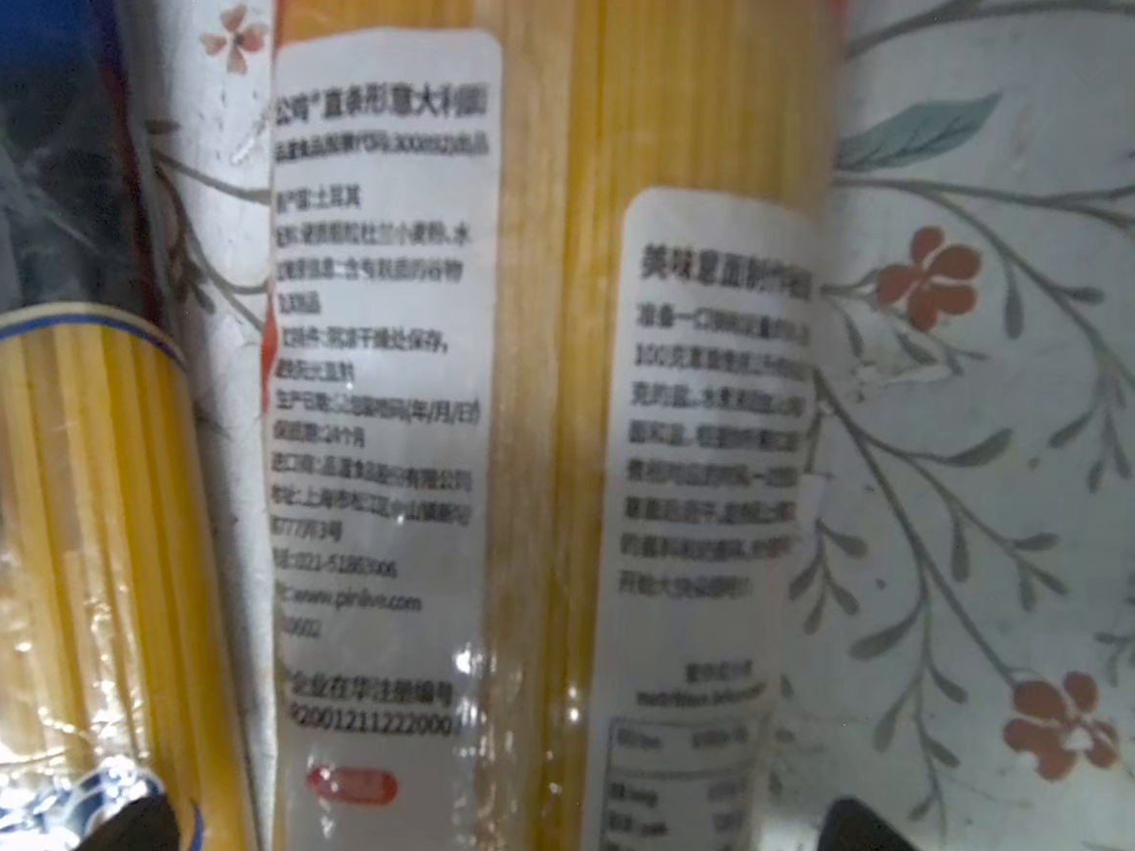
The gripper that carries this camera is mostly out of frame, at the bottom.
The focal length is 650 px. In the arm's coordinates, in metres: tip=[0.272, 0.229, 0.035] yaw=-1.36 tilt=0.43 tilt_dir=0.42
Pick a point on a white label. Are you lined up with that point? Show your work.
White label: pixel (708, 404)
Where the gripper would land: (489, 836)
Error right in the image ≈ 0.029 m
Error up in the image ≈ 0.058 m
Image right, in the arm's axes = (cos(yaw), sin(yaw)) = (cos(-1.36), sin(-1.36)) = (0.209, -0.978)
Image up, in the arm's axes = (-sin(yaw), cos(yaw)) = (0.978, 0.209)
Move = error right × image right + error up × image up = 0.029 × (0.209, -0.978) + 0.058 × (0.978, 0.209) = (0.063, -0.016) m
New position = tip + move = (0.272, 0.229) + (0.063, -0.016) = (0.335, 0.213) m
Distance to move = √(0.063² + (-0.016)²) = 0.065 m
Lined up (within 0.02 m)? 0.065 ≥ 0.02, so no
